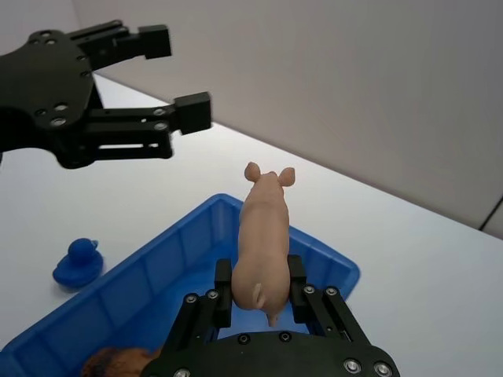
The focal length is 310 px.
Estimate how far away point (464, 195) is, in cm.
42.7
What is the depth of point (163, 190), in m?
0.470
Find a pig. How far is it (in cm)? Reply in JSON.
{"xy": [261, 274], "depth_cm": 15.3}
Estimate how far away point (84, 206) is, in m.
0.440
